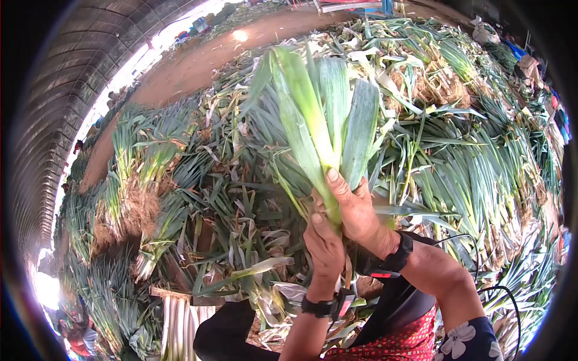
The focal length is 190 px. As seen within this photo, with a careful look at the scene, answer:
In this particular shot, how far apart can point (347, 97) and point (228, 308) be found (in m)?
0.724

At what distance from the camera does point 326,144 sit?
0.732 feet

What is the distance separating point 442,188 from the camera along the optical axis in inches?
26.26

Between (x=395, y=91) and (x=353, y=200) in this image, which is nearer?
(x=353, y=200)

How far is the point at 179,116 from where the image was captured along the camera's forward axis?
1.330 metres

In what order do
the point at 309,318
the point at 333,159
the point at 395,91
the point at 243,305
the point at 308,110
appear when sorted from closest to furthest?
the point at 308,110, the point at 333,159, the point at 309,318, the point at 243,305, the point at 395,91

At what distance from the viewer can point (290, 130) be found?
0.222 metres

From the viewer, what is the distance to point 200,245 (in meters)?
0.936

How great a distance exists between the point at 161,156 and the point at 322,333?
4.489 ft

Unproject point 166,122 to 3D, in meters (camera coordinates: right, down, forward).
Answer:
(-1.092, -0.550, 1.232)

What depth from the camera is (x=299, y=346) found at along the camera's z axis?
0.806 feet

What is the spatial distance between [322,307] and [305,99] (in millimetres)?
329

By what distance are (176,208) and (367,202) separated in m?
1.143

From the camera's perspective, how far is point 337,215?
27.6 centimetres

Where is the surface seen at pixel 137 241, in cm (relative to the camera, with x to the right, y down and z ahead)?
(-127.8, 44.9, 105.0)

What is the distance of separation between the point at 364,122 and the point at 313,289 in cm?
27.5

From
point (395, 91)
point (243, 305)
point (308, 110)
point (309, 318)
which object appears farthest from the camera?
point (395, 91)

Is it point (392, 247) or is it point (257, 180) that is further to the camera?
point (257, 180)

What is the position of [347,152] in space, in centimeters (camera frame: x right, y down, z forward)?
(6.6, -4.2, 22.2)

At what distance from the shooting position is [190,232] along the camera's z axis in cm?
98.2

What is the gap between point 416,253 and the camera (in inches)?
9.86

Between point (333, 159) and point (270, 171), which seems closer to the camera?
point (333, 159)

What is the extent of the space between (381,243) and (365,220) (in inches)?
1.92
